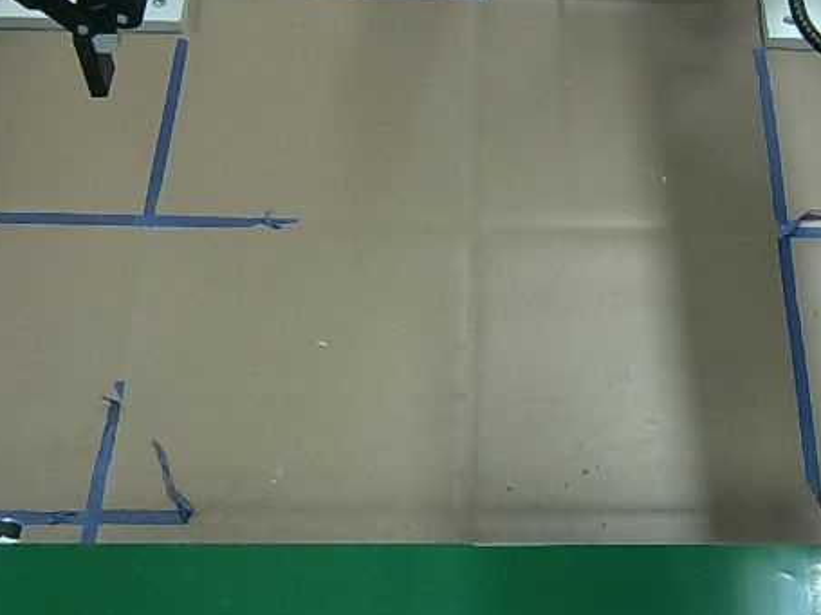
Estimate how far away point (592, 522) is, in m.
0.857
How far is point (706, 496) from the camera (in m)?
0.871
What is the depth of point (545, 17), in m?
1.088
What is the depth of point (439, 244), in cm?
96.5
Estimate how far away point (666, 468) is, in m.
0.882
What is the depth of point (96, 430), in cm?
87.3
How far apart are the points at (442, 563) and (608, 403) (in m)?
0.196
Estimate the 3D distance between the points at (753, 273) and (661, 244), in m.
0.075
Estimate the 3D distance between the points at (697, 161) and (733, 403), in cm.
22.1
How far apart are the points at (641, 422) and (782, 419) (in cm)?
10.2
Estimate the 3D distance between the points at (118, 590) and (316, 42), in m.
0.505
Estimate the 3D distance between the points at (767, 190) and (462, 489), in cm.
34.9
